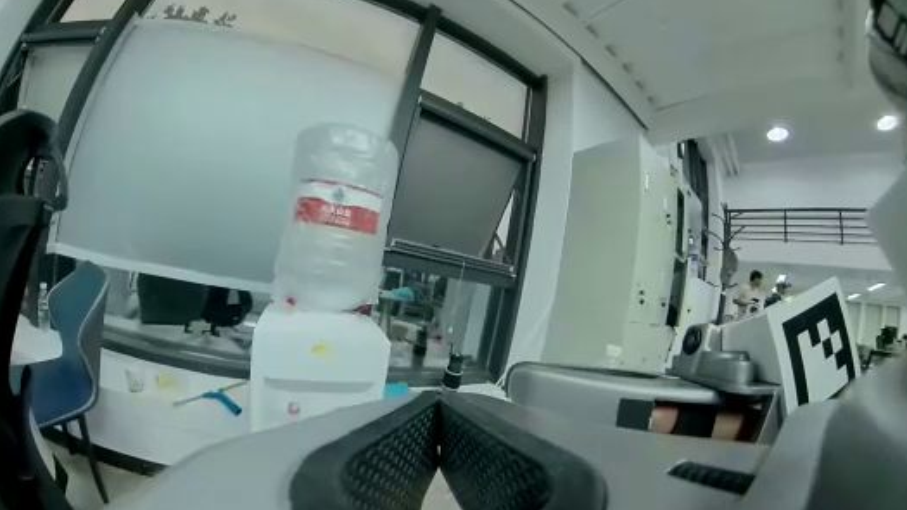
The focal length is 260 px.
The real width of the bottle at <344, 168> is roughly 0.221 m.
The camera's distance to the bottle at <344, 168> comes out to 0.545 m.
